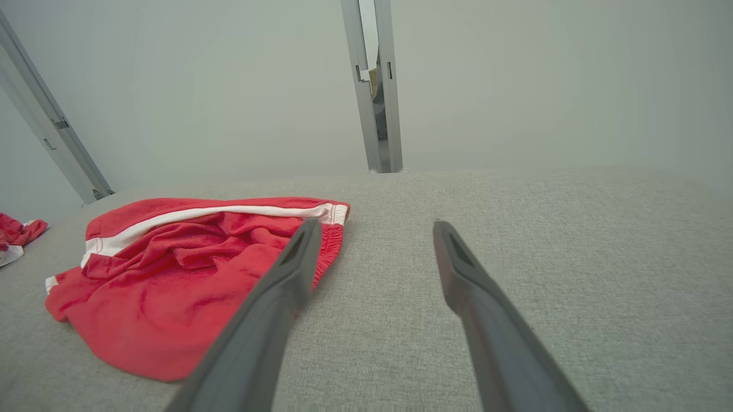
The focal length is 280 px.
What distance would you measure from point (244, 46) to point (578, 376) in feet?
2.66

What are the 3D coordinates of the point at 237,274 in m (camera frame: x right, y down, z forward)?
(-0.101, 0.055, 0.222)

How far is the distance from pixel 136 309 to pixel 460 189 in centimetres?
36.4

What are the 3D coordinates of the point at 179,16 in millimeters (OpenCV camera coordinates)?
(-444, -450, 650)

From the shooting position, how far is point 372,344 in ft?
0.66

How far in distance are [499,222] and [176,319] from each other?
0.31 metres

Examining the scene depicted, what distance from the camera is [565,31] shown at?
54.1 centimetres

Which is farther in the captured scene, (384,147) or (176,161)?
(176,161)

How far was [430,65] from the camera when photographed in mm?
616

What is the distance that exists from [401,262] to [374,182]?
18.4cm

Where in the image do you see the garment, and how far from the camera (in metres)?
(172, 275), 0.289 metres

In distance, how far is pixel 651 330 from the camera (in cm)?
18.2

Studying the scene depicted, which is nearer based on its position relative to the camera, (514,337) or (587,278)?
(514,337)

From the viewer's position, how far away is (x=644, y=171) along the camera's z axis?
0.37 meters

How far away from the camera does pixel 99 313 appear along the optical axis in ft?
0.80

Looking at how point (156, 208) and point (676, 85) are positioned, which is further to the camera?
point (676, 85)

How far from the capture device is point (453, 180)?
0.40 meters

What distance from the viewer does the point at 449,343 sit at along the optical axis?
0.641 ft
